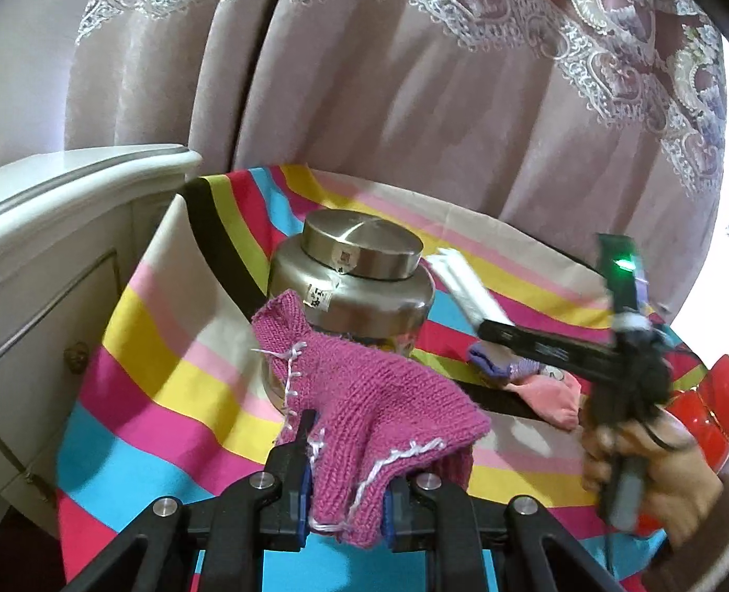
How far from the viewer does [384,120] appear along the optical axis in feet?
1.507

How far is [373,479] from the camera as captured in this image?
0.249ft

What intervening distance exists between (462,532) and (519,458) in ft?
1.003

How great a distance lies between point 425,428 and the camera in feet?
0.292

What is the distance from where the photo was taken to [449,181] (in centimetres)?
51.8

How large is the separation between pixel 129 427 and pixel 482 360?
39.0 cm

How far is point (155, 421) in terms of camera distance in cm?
19.1

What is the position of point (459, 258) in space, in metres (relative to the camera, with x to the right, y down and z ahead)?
(0.097, -0.040, 0.319)

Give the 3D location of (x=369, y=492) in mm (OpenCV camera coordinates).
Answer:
(2, 51, 73)

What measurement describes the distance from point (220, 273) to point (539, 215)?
540 mm

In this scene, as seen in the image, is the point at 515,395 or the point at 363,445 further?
the point at 515,395

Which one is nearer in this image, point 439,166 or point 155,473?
point 155,473

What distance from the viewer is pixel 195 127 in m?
0.344

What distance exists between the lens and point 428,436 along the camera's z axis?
85 millimetres

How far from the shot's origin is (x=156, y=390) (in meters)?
0.210

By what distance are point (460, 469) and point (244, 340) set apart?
254 mm

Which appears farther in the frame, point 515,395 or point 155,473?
point 515,395
